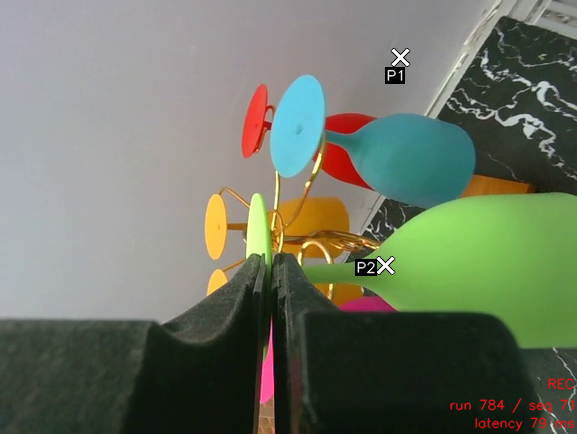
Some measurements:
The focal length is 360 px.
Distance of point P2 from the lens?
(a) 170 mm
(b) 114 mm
a
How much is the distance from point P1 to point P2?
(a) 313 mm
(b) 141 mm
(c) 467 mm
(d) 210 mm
c
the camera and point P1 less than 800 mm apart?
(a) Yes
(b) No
a
